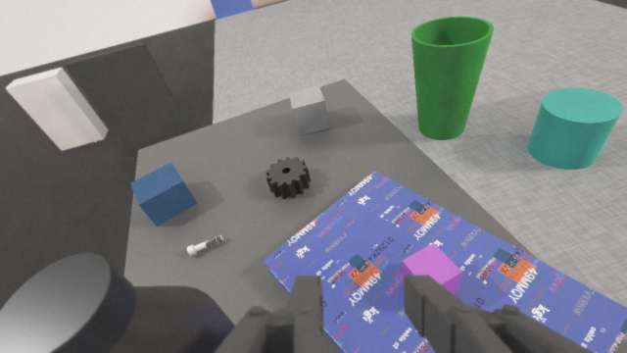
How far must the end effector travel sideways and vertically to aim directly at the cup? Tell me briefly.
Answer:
9.7 centimeters to the right and 13.8 centimeters up to line up with the cup.
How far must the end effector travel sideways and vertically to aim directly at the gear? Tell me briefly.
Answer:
4.4 centimeters to the left and 4.5 centimeters up to line up with the gear.
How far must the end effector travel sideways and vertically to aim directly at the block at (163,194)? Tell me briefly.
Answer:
16.4 centimeters to the left and 2.9 centimeters up to line up with the block at (163,194).
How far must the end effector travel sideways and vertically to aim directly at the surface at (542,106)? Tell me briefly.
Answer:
17.5 centimeters to the right and 10.7 centimeters up to line up with the surface at (542,106).
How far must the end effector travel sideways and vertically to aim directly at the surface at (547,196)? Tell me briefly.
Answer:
17.2 centimeters to the right and 3.1 centimeters up to line up with the surface at (547,196).
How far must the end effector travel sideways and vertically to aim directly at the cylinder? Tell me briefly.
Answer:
18.6 centimeters to the right and 8.7 centimeters up to line up with the cylinder.
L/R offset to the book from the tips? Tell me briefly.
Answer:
Roughly 4.5 centimeters to the right.
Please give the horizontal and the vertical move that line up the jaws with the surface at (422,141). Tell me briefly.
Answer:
Roughly 9.6 centimeters to the right and 8.3 centimeters up.
